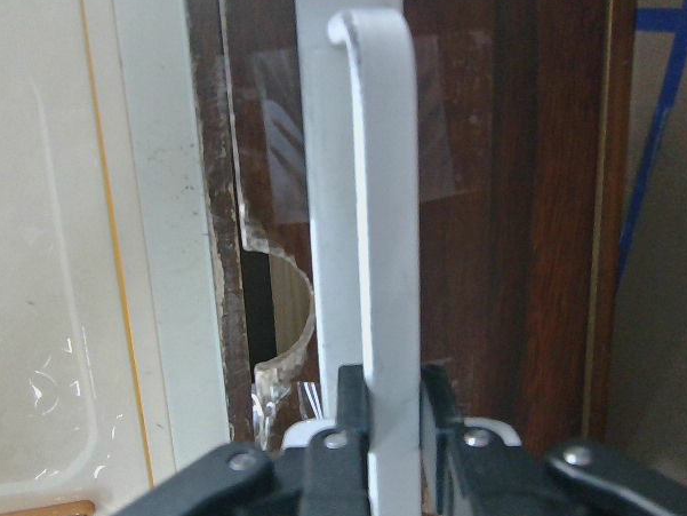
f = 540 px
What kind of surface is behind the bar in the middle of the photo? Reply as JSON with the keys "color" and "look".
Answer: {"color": "dark brown", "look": "glossy wood-like panel"}
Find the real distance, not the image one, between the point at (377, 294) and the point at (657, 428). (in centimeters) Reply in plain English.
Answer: Around 21.2cm, point to point.
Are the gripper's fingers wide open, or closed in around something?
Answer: The gripper's fingers are closed in around something.
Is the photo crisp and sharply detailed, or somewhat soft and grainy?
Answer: The photo is somewhat soft and grainy.
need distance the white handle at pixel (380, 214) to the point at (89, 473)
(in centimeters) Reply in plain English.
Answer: It's about 21.4cm.
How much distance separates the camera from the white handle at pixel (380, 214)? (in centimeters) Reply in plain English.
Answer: Close to 12.9cm.
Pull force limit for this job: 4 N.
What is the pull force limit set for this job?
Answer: The pull force limit is 4 N.
